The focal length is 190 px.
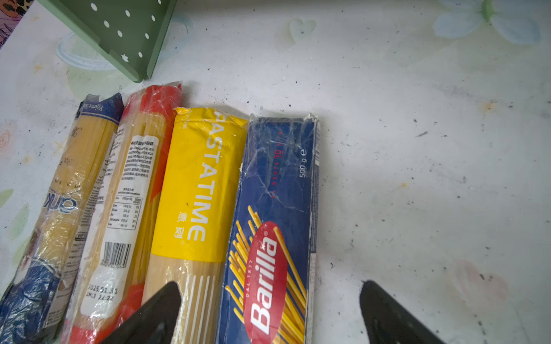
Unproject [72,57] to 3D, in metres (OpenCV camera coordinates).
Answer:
(-0.338, -0.201, 0.331)

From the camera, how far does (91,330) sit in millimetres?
166

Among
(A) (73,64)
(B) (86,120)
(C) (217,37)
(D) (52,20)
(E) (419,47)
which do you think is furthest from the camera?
(D) (52,20)

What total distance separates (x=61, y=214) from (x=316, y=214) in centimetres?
27.6

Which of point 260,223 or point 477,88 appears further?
point 477,88

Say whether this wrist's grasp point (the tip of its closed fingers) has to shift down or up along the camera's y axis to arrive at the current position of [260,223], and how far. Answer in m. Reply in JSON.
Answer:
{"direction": "up", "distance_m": 0.019}

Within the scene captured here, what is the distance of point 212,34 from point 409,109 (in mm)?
266

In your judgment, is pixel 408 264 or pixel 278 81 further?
pixel 278 81

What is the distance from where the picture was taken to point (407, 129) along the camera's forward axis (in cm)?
18.6

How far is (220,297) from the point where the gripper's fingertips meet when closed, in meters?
0.083

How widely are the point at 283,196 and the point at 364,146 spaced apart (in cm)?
10.1

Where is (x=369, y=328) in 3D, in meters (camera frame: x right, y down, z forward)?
(0.044, 0.060, 0.084)

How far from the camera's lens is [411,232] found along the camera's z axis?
16.6cm

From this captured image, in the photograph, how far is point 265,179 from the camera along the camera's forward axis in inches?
6.36

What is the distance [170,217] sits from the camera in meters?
0.183

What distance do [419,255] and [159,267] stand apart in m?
0.224

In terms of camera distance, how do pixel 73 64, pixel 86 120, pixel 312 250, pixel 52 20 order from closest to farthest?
1. pixel 312 250
2. pixel 86 120
3. pixel 73 64
4. pixel 52 20

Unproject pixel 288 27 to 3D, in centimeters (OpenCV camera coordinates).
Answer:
(2.3, -18.5, 24.6)

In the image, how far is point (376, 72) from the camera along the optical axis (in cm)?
20.6

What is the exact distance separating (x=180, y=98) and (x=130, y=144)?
0.245 ft

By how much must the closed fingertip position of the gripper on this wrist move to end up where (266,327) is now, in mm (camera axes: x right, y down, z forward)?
(-2, 47, 44)

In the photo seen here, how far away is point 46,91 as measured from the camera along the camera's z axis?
1.065 feet

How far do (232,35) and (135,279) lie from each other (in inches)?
11.61

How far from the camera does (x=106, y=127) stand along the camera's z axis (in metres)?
0.237

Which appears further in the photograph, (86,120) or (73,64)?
(73,64)

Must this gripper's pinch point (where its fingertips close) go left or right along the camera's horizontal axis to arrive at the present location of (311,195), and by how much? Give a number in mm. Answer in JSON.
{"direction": "right", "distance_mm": 34}

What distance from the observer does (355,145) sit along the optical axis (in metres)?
0.193
